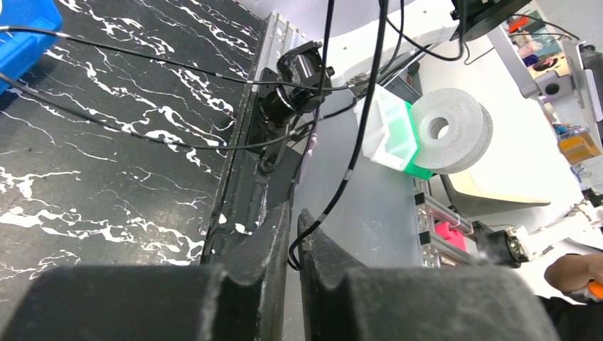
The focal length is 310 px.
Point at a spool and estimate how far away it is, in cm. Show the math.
Position in the image: (451, 117)
Edge pixels: (449, 88), (455, 172)
Size in the image = √((455 − 449)² + (172 − 88)²) = 84 px
Actual size ≈ 19.9 cm
Depth = focal length × actual size ÷ size in the image = 310 × 19.9 ÷ 84 = 73.4 cm
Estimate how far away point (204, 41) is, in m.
0.53
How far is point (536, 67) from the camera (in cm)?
229.2
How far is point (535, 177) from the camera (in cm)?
192.6
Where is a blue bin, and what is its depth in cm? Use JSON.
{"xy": [32, 18], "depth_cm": 30.8}
